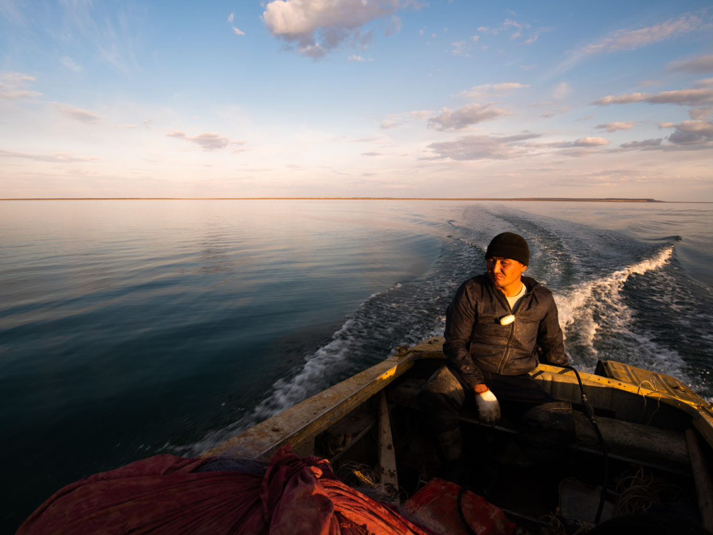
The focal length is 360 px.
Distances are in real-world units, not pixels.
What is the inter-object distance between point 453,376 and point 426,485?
3.20ft

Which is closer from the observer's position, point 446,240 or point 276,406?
point 276,406

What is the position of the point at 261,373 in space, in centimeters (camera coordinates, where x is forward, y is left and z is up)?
(575, 155, -172)

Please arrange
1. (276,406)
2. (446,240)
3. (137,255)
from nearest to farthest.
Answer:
(276,406)
(137,255)
(446,240)

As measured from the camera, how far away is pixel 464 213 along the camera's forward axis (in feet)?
134

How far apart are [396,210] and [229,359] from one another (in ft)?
185

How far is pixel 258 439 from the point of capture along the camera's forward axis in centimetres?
234

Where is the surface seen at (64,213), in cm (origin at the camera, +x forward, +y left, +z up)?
(4597, 3867, 716)

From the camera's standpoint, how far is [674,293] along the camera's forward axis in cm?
950

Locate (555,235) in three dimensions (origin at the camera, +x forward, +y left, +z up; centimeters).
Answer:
(1922, -1038, 168)

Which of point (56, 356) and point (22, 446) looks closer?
point (22, 446)

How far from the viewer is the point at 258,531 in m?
1.27

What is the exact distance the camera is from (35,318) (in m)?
7.38

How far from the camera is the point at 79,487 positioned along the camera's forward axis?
1.41 meters

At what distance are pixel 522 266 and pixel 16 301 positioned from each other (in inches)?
433

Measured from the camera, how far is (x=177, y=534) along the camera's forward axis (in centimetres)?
126

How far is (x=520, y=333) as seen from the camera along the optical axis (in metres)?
3.28

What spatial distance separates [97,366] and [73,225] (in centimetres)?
2808

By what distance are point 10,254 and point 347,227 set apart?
66.4 ft

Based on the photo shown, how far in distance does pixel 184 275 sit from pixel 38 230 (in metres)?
19.1

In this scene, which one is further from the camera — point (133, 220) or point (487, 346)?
point (133, 220)

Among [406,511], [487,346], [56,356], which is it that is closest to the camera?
[406,511]

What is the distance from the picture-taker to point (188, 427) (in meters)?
4.34
